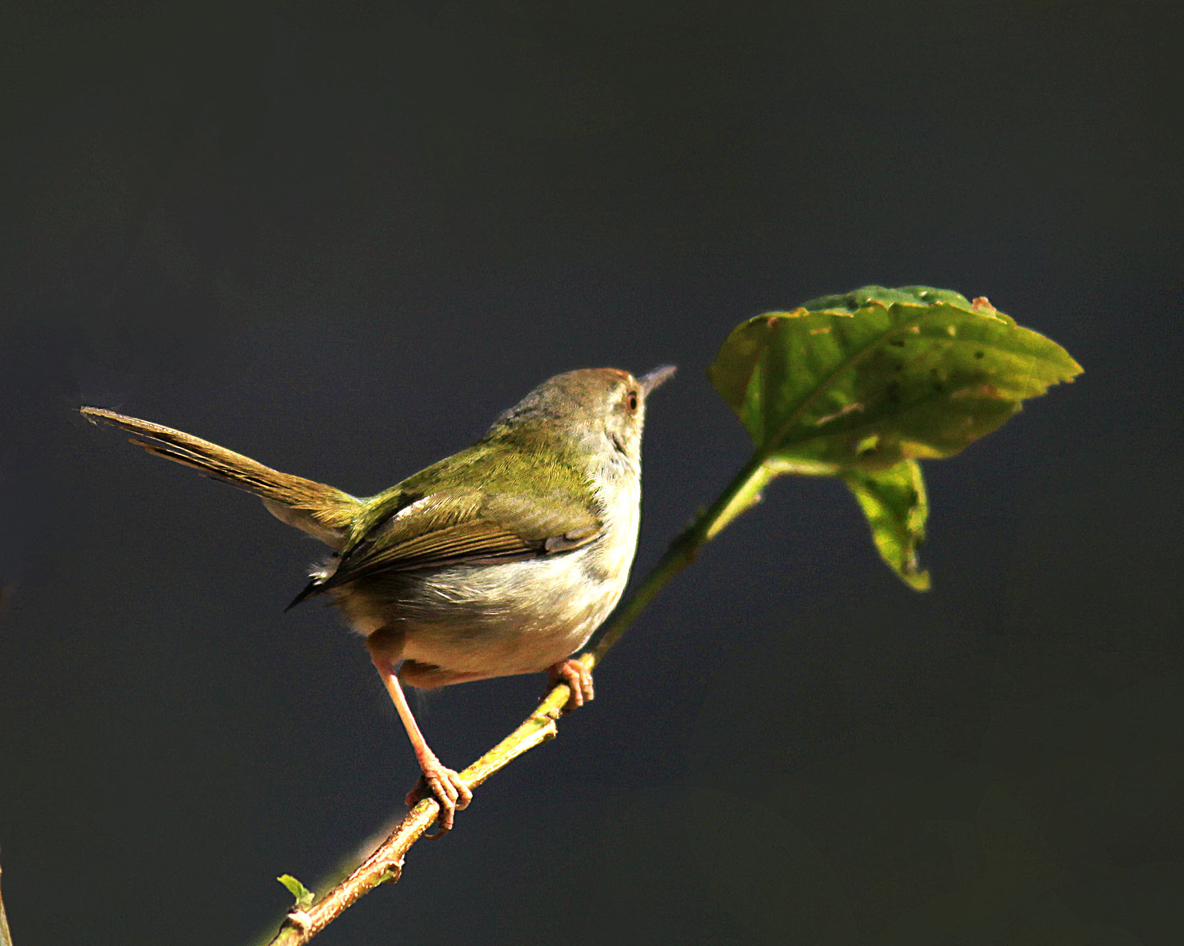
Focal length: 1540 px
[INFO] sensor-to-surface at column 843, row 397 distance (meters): 0.24
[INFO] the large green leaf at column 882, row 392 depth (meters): 0.24
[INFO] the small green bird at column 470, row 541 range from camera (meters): 0.27
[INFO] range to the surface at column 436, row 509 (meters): 0.26
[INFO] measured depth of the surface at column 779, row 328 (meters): 0.23
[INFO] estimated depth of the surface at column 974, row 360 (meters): 0.23
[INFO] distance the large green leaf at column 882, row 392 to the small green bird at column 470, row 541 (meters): 0.08
